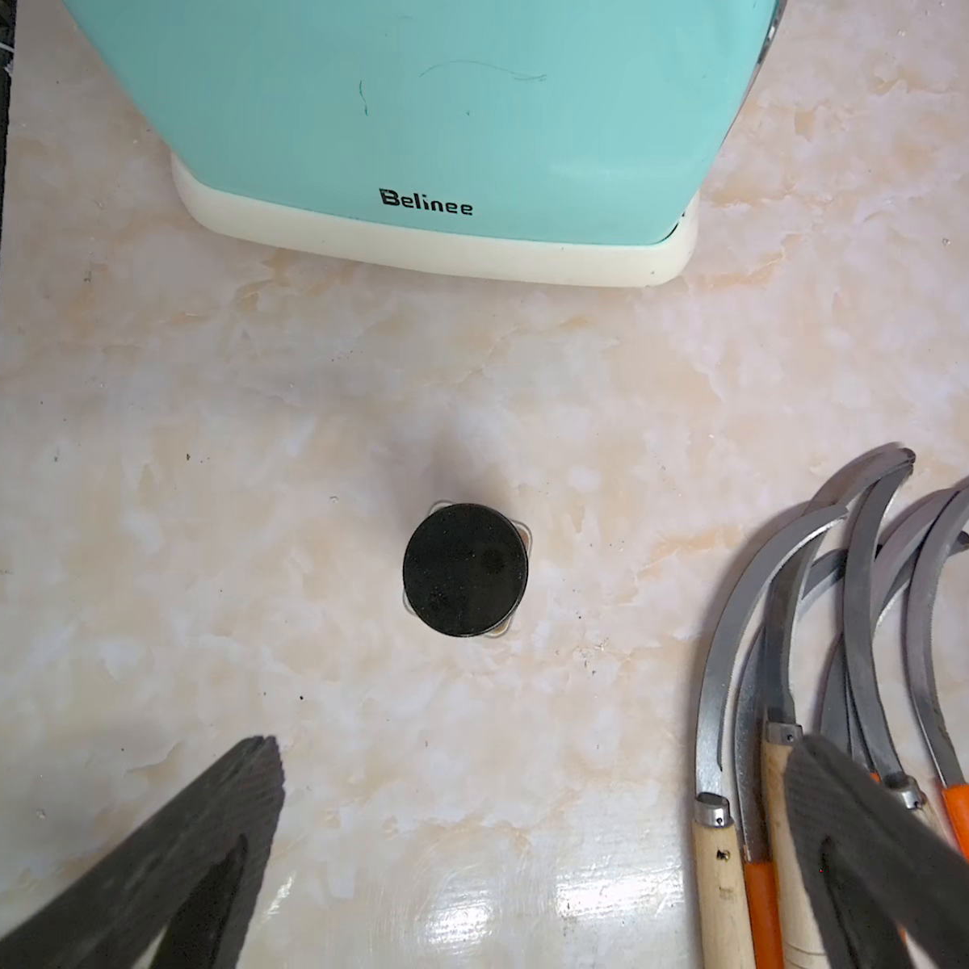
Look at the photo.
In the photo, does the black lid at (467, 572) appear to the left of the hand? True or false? true
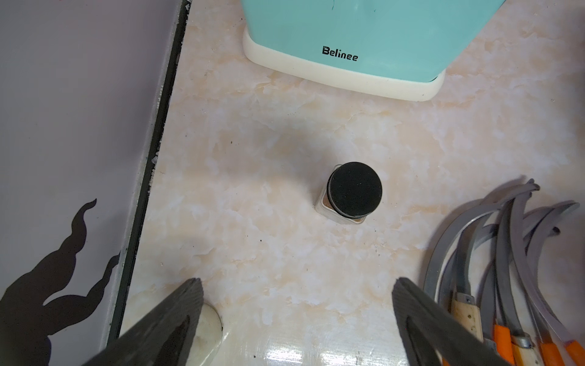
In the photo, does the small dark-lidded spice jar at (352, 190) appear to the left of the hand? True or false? false
